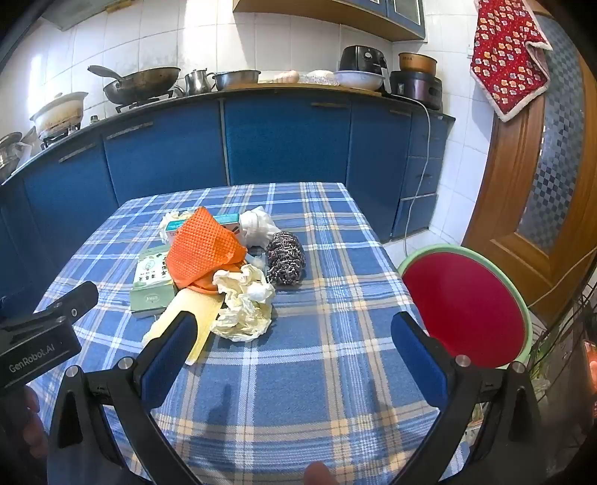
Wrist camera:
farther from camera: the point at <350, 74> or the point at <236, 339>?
point at <350, 74>
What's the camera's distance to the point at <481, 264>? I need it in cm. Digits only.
29.9
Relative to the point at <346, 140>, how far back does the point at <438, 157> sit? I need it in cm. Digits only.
29.1
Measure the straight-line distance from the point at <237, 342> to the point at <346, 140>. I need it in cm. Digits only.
80.9
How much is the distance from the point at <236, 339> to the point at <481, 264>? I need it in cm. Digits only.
39.2
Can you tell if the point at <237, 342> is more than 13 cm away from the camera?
Yes
